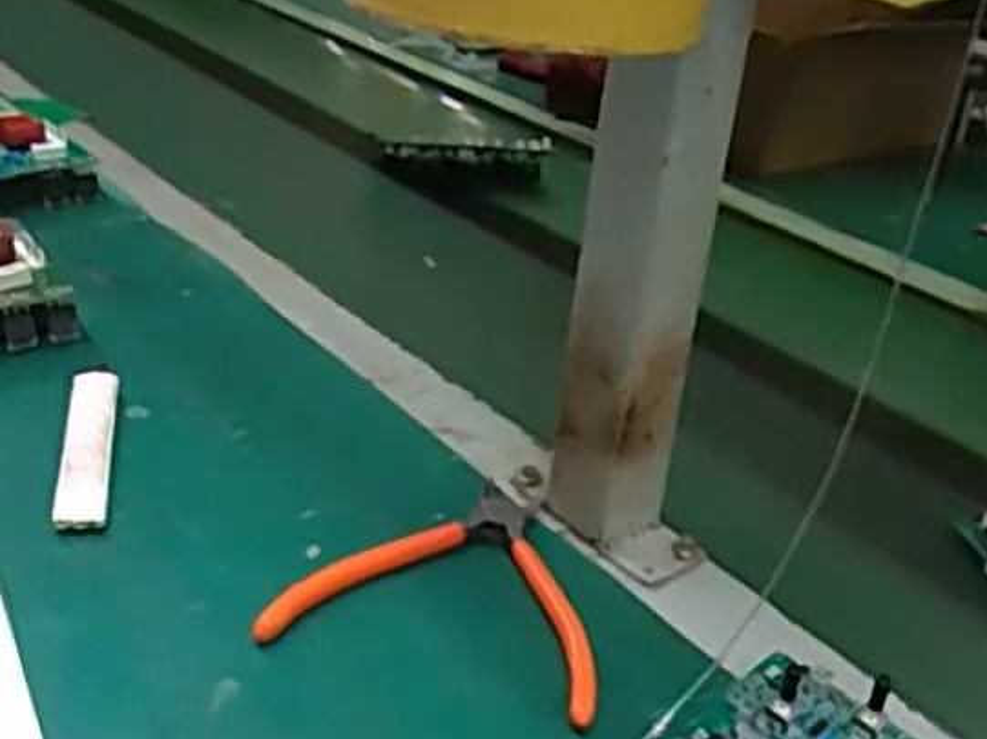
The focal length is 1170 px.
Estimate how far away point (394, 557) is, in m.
0.493
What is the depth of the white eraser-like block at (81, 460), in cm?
54.7
